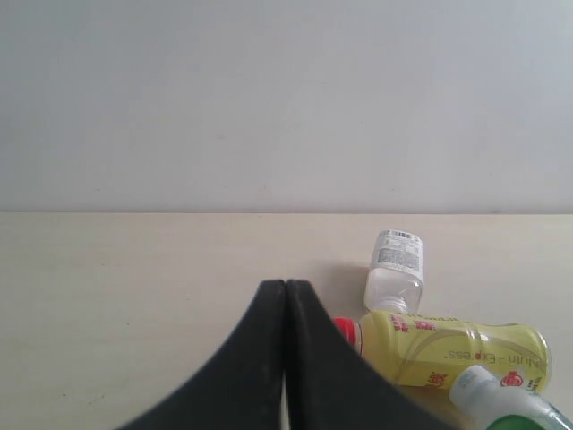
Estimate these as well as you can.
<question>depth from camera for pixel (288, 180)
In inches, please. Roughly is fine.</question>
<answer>29</answer>
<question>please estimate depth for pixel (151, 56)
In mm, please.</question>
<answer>605</answer>
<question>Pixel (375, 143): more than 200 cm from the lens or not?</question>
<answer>No</answer>
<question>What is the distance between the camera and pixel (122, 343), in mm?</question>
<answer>417</answer>
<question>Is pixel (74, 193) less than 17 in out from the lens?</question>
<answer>No</answer>
